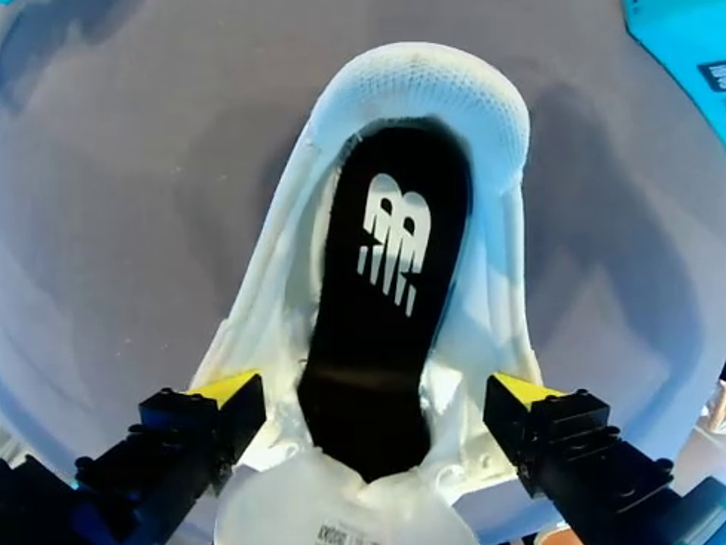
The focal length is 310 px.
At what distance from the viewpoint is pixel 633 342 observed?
0.22 metres

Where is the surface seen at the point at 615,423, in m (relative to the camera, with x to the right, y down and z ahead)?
(0.304, 0.189, 0.254)

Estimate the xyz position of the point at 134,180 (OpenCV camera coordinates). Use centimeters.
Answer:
(-14.2, -5.5, 14.9)

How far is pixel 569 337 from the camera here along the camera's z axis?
0.21 meters

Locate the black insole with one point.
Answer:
(376, 293)

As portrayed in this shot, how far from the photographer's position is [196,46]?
13.2 cm

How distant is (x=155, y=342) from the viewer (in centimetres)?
17.5

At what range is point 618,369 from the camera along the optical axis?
22.7cm

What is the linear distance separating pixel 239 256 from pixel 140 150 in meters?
0.10

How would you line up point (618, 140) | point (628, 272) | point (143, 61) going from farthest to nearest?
1. point (628, 272)
2. point (618, 140)
3. point (143, 61)

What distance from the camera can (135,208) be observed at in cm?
15.3

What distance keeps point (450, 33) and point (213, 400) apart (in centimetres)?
21.7

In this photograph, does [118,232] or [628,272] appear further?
[628,272]

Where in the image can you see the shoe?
(423, 101)

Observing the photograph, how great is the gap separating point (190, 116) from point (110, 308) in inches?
5.50

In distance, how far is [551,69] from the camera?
15.3cm

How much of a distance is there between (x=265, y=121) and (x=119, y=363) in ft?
0.66

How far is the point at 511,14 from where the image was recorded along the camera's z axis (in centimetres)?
14.1

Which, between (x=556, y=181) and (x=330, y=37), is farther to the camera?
(x=556, y=181)
